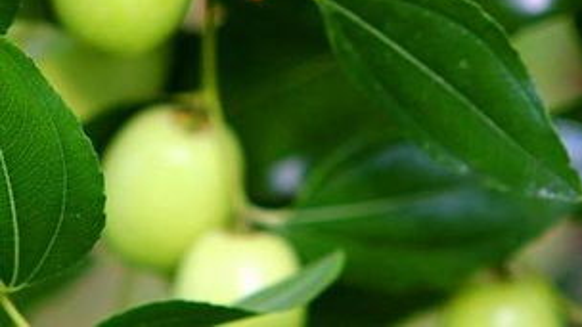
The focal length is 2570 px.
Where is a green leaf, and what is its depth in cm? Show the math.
Pixel: (410, 217)
Endpoints: (295, 205), (559, 217)
Apparent span = √((559 − 295)² + (217 − 205)²) = 264 px
True span ≈ 4.3 cm
Depth = focal length × true span ÷ apparent span = 2570 × 4.3 ÷ 264 = 41.9 cm
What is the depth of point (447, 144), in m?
0.369
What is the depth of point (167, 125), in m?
0.400
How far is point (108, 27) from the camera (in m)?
0.386
